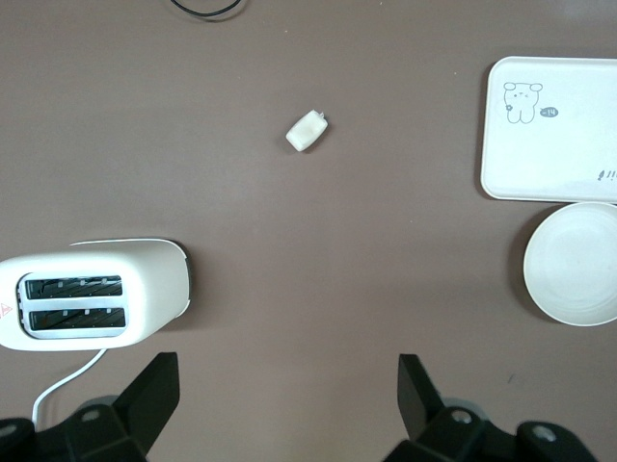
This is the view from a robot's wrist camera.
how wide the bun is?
Around 4.2 centimetres

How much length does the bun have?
Around 6.9 centimetres

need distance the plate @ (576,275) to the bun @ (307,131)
Around 49.7 centimetres

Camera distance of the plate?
Around 60.7 centimetres

